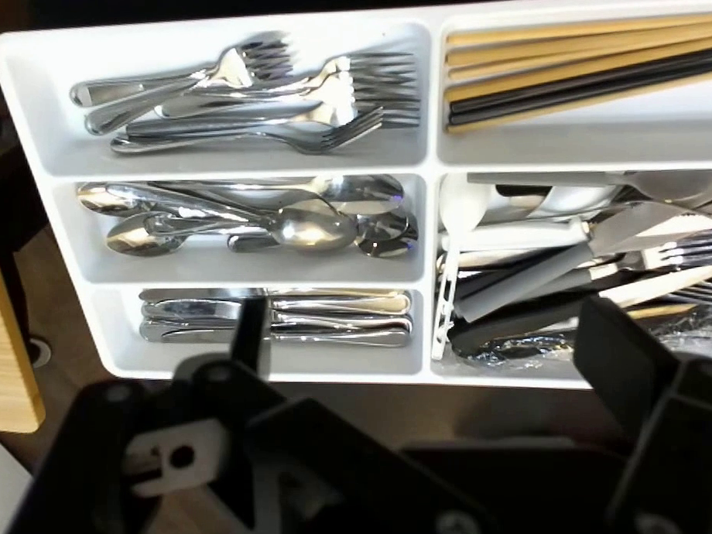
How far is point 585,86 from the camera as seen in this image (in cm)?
37.1

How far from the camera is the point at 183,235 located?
452mm

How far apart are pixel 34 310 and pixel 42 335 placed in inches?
3.46

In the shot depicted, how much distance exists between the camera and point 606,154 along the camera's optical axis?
1.205 feet

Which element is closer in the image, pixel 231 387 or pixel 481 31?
pixel 231 387

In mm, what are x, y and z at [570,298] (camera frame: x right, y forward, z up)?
(159, 434, -23)

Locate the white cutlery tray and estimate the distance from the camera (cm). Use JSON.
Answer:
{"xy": [430, 159], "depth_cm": 36.8}

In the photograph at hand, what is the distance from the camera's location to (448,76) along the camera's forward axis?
37.4cm

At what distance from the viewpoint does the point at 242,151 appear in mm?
399

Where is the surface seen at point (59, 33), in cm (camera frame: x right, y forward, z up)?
(-18.1, 33.7, 14.3)

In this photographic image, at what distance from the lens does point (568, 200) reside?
401 millimetres

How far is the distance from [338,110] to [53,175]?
20.6 centimetres

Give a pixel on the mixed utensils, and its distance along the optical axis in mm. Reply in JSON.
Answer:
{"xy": [520, 285], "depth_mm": 426}

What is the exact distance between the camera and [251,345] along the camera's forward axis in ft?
0.423

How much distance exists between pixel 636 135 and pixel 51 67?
39.3cm

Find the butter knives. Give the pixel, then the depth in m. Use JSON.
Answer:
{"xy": [342, 325], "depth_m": 0.486}

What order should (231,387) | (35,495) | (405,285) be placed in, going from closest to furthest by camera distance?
(35,495) → (231,387) → (405,285)

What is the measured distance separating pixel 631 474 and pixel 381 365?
402 mm

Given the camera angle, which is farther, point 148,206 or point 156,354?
point 156,354

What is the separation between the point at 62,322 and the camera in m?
1.494
